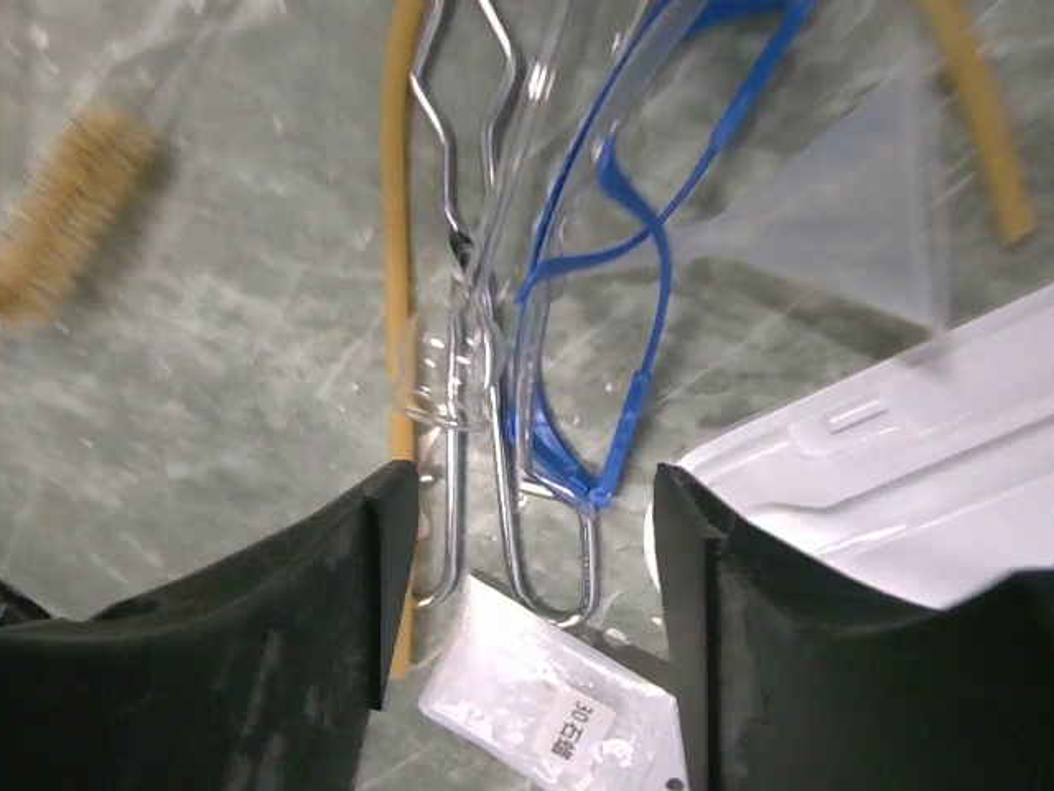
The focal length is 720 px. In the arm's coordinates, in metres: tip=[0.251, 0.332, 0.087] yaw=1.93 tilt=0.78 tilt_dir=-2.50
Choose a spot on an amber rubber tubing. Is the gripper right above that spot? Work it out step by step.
Amber rubber tubing: at (1013, 215)
Where the gripper would land: (608, 423)
Error right in the image ≈ 0.104 m
Error up in the image ≈ 0.059 m
Image right, in the arm's axes = (cos(yaw), sin(yaw)) = (cos(1.93), sin(1.93)) = (-0.352, 0.936)
Image up, in the arm's axes = (-sin(yaw), cos(yaw)) = (-0.936, -0.352)
Move = error right * image right + error up * image up = 0.104 * (-0.352, 0.936) + 0.059 * (-0.936, -0.352) = (-0.092, 0.077) m
Goal = tip + move = (0.251, 0.332) + (-0.092, 0.077) = (0.159, 0.409) m
Distance to move = sqrt((-0.092)^2 + 0.077^2) = 0.120 m
Lined up (within 0.02 m)? 0.120 >= 0.02, so no
